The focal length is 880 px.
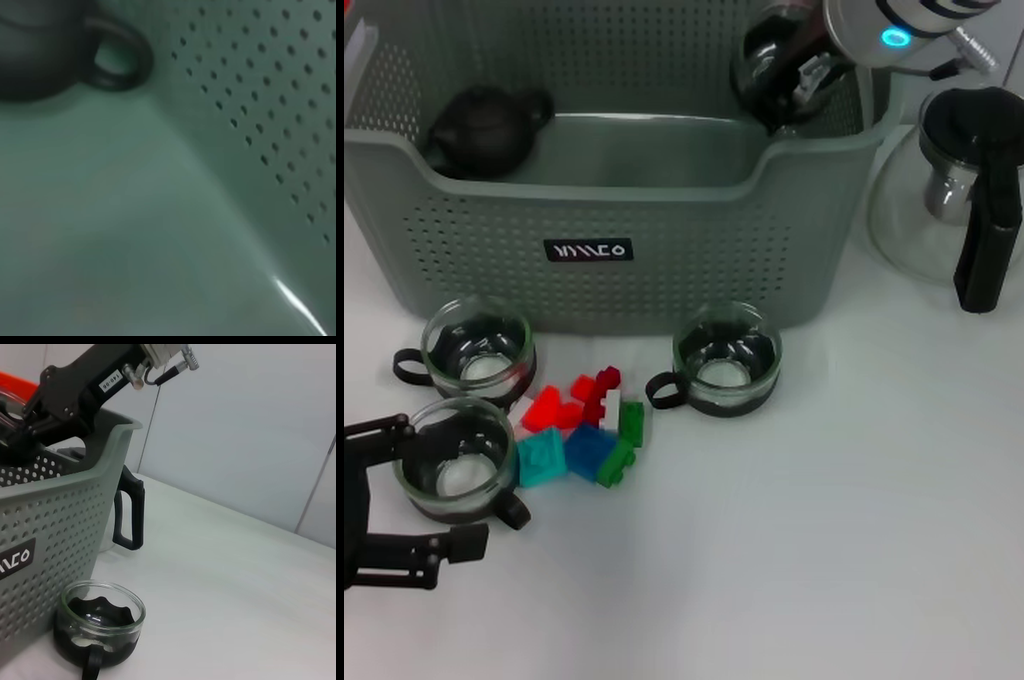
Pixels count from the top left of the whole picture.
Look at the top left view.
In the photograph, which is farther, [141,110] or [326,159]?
[141,110]

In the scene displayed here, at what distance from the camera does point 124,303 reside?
35.9 centimetres

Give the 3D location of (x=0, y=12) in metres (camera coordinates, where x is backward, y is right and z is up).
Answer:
(-0.353, -0.068, 0.064)

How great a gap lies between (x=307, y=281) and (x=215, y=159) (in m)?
0.065

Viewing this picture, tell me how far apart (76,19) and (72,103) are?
0.048 m

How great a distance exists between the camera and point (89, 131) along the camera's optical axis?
1.306ft

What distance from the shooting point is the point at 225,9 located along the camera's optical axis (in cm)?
35.6

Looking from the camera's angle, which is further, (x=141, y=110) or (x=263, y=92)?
(x=141, y=110)

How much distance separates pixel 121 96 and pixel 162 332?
0.115m

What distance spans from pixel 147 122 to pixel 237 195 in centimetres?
5.4

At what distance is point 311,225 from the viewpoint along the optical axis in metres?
0.372

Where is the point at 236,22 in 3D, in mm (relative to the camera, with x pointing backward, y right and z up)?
(-355, 27, 58)

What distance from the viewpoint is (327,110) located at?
1.114 feet

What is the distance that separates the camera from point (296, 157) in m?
0.363

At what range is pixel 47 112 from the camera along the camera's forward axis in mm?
395

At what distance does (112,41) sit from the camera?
404mm
